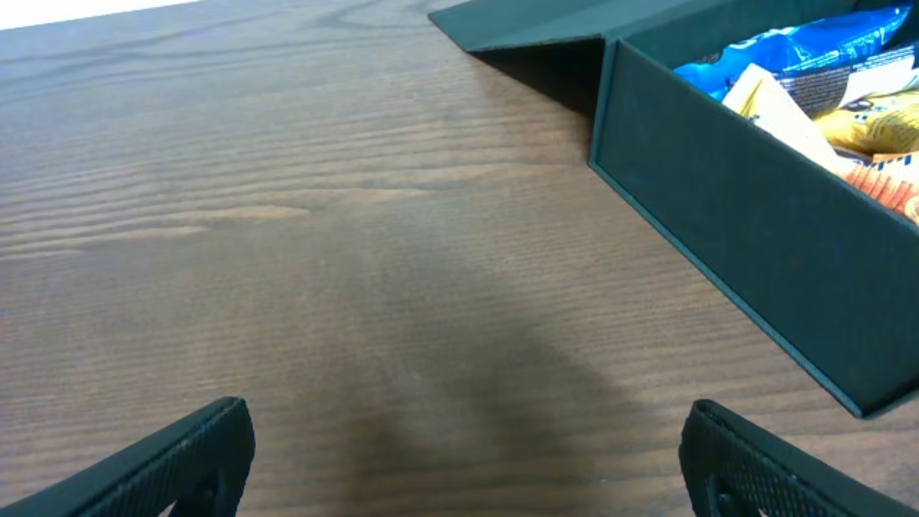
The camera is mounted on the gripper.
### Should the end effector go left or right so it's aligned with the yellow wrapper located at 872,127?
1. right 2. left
1. right

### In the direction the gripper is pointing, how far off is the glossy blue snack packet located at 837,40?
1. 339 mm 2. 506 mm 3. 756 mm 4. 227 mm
4. 227 mm

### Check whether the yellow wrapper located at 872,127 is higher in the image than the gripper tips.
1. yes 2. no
1. yes

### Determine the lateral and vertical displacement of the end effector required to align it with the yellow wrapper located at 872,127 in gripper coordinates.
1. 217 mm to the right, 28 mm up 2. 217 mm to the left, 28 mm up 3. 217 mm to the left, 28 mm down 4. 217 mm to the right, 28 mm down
1. 217 mm to the right, 28 mm up

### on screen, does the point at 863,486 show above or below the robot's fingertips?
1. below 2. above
1. below

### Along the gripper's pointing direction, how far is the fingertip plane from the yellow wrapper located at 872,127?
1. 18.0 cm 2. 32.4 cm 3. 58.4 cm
1. 18.0 cm

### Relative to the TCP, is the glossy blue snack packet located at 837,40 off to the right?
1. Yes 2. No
1. Yes

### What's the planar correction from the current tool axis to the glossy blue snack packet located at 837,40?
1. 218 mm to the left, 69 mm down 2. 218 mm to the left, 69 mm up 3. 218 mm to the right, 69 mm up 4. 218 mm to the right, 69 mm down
3. 218 mm to the right, 69 mm up

